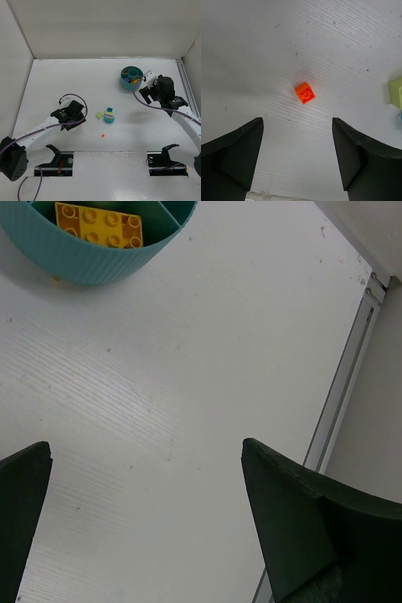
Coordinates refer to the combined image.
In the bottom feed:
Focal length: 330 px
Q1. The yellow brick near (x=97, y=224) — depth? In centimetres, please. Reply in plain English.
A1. The distance from the camera to the yellow brick near (x=97, y=224) is 23.4 cm.

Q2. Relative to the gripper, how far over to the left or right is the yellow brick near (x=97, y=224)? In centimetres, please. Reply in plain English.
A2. The horizontal offset in the image from the tool tip to the yellow brick near (x=97, y=224) is 3.7 cm left.

